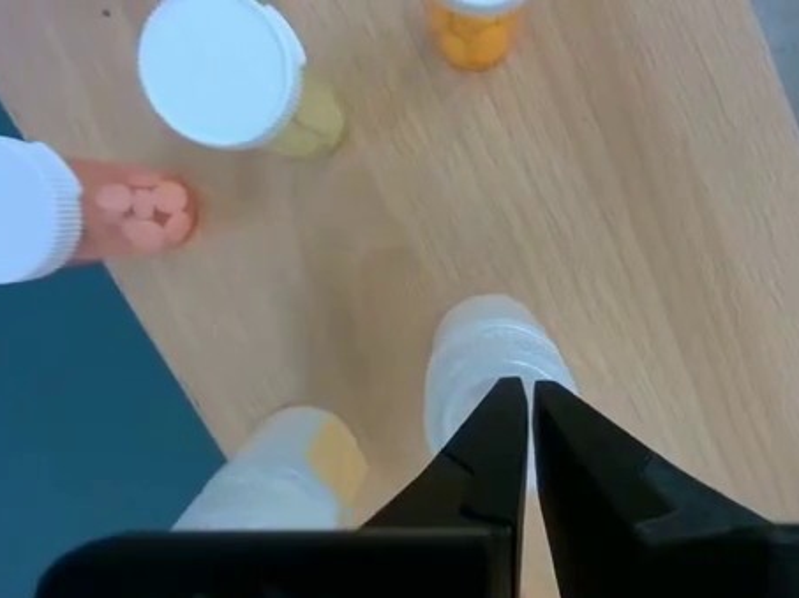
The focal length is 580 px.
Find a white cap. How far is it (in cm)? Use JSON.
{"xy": [4, 221], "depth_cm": 10.3}
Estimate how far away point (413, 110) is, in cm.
16.0
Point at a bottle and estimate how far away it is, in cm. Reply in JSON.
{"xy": [475, 25], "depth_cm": 13.3}
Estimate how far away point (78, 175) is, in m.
0.116
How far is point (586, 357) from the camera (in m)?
0.175
